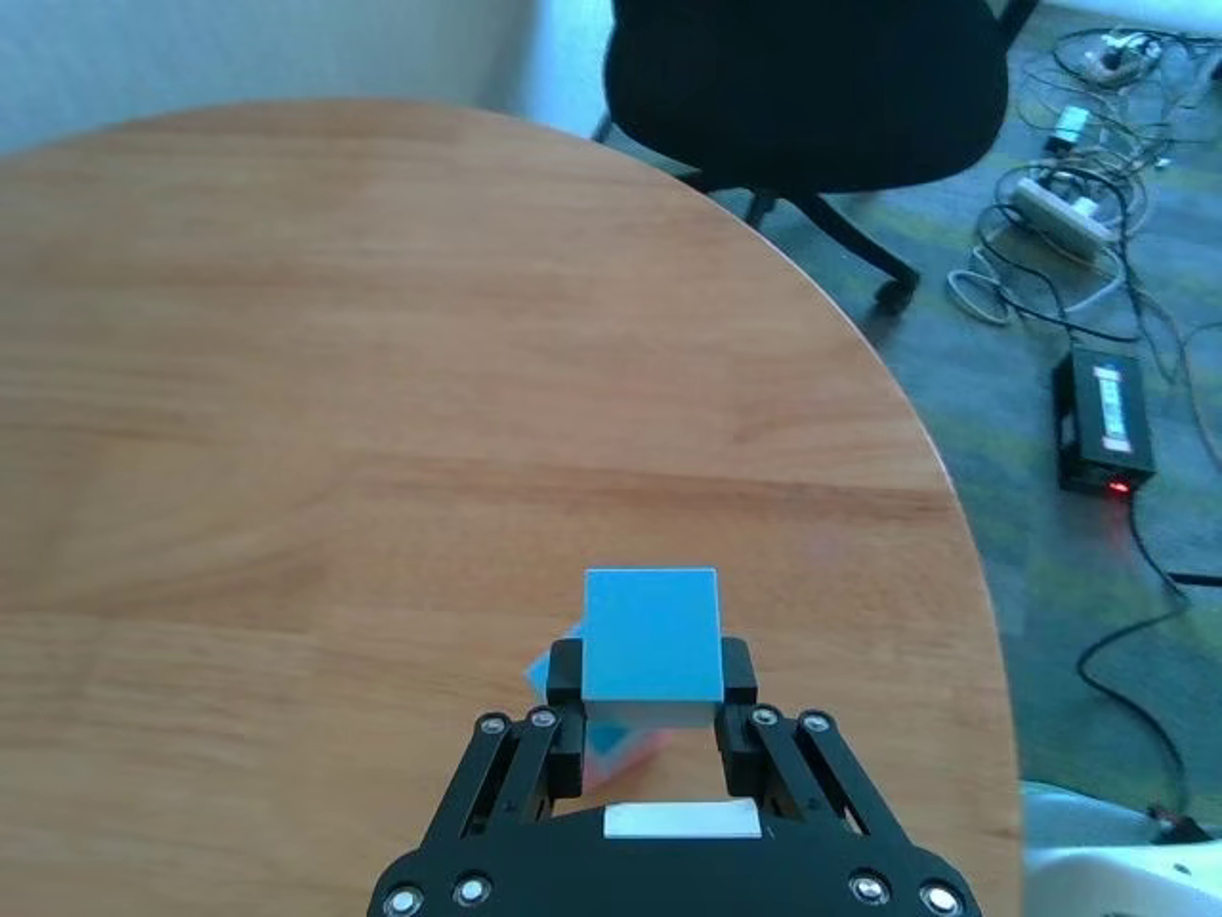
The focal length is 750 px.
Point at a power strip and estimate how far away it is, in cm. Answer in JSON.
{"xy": [1051, 211], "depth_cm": 138.1}
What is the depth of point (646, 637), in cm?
16.5
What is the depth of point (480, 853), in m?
0.10
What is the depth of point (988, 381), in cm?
126.1
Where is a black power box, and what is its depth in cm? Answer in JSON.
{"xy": [1104, 453], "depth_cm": 110.2}
